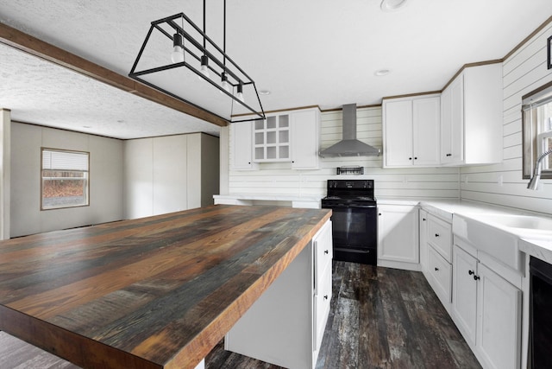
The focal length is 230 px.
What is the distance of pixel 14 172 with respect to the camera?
4.97 m

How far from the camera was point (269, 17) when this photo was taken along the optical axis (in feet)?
6.12

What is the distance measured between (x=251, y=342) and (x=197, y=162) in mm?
5119

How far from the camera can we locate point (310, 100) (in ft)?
12.2

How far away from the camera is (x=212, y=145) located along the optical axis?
6594 mm

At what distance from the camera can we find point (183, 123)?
5098 mm

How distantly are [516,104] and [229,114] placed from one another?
13.2 ft

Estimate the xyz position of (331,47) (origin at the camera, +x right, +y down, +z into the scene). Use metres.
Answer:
(0.54, -1.34, 2.26)

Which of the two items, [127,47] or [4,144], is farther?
[4,144]

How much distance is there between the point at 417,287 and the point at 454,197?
63.6 inches

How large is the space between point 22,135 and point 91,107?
8.45 ft

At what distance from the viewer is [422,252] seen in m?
2.99

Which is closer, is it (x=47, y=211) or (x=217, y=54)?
(x=217, y=54)

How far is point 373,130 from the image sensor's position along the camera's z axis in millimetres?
3891

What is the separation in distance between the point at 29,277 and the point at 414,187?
418 cm

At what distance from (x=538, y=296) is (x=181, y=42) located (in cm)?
204

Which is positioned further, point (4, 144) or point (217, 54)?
point (4, 144)

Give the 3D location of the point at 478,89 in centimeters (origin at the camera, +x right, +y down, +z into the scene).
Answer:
(219, -103, 251)

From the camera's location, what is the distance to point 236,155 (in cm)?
451

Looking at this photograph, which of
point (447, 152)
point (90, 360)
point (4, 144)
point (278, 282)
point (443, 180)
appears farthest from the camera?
point (4, 144)

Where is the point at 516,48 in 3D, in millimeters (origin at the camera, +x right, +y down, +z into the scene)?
(2278, -1284, 2197)

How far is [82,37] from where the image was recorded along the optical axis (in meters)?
2.10

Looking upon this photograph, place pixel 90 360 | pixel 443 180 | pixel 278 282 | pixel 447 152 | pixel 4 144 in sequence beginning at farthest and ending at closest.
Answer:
1. pixel 4 144
2. pixel 443 180
3. pixel 447 152
4. pixel 278 282
5. pixel 90 360
